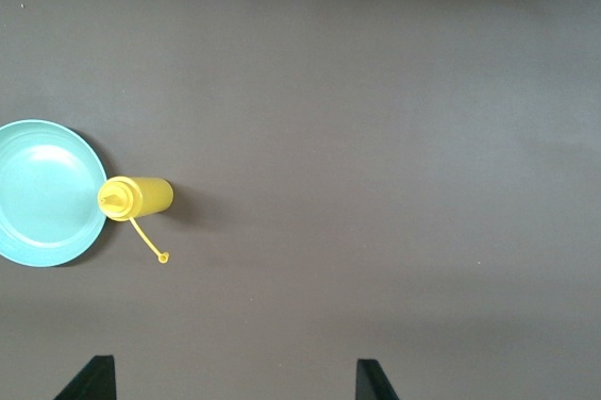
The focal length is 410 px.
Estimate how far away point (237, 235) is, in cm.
57.4
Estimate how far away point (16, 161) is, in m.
0.564
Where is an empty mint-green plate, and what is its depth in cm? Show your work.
Location: (33, 192)
Edge pixels: (32, 266), (36, 120)
Apparent size = √((36 - 32)² + (266 - 120)²) = 146 px
Actual size ≈ 19.8 cm
Distance = focal length × actual size / apparent size = 410 × 19.8 / 146 = 55.6 cm
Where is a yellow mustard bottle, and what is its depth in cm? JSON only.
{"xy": [135, 196], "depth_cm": 43.2}
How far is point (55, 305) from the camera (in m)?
0.593
